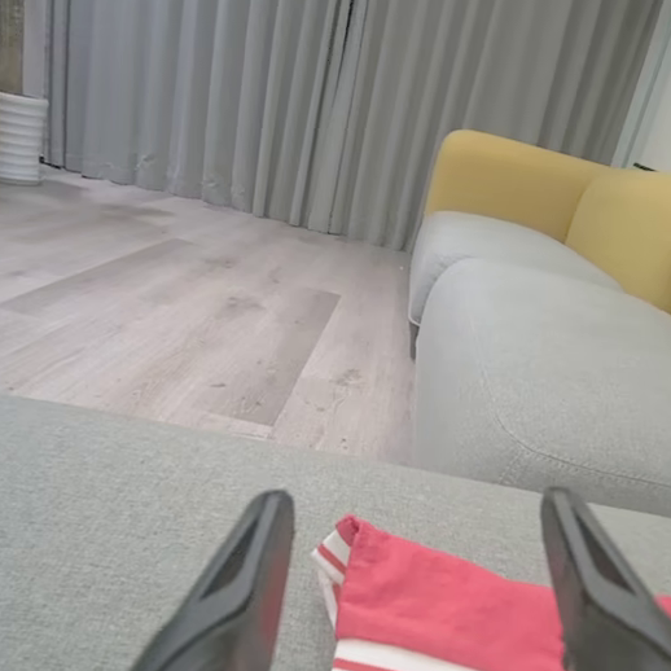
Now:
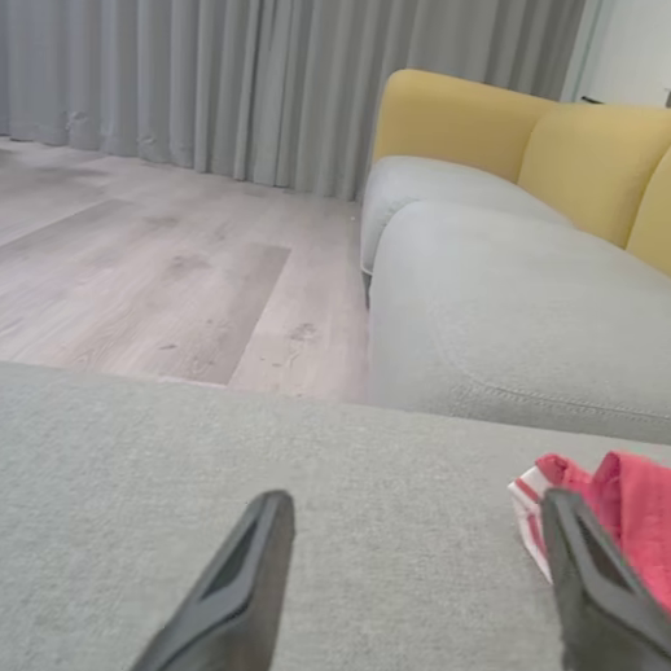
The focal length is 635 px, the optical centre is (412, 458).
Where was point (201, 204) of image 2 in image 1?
[257, 246]
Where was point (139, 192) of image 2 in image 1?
[199, 232]
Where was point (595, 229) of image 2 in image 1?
[643, 294]
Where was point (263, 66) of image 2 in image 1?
[325, 120]
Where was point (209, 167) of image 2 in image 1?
[267, 212]
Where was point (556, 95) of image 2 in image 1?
[608, 158]
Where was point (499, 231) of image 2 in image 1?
[550, 292]
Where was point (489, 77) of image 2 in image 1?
[543, 137]
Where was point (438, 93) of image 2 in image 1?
[493, 154]
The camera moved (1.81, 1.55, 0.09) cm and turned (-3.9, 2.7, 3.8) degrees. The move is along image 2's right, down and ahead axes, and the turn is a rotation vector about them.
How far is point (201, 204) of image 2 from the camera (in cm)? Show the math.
Same point in image 1: (257, 246)
Lens distortion: small
Without the rotation = (257, 246) rotated by (3.9, -2.7, -3.8) degrees = (205, 206)
Parallax in x = 205 - 201 = 4 px, too small to triangulate
Depth by eye ~ 261.9 cm
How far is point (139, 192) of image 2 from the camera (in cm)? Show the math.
Same point in image 1: (199, 232)
Lens distortion: small
Without the rotation = (199, 232) rotated by (3.9, -2.7, -3.8) degrees = (142, 194)
Parallax in x = 142 - 139 = 3 px, too small to triangulate
Depth by eye ~ 255.9 cm
